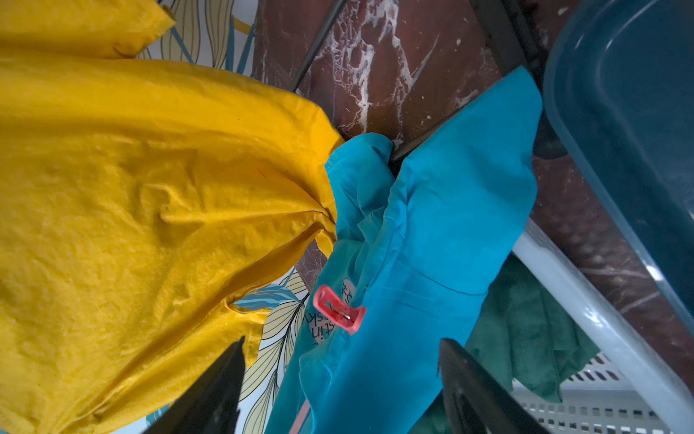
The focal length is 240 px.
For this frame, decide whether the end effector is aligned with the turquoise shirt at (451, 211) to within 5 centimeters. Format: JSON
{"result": false}
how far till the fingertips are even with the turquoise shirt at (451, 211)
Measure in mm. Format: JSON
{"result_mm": 95}
